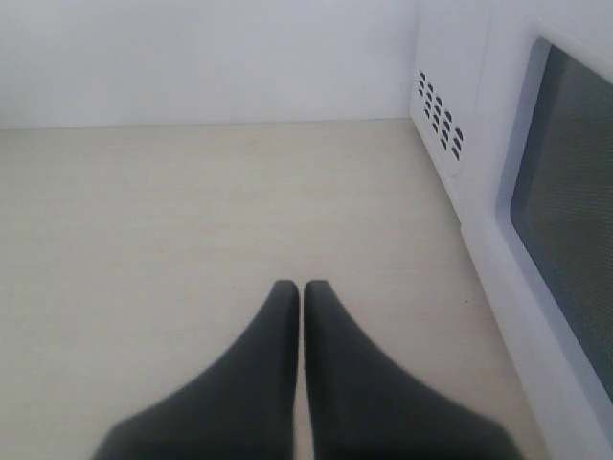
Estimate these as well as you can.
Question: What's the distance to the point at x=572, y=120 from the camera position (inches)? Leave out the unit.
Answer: 10.3

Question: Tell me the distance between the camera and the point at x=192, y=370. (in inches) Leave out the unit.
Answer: 13.0

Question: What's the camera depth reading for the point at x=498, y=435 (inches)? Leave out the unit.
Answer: 2.0

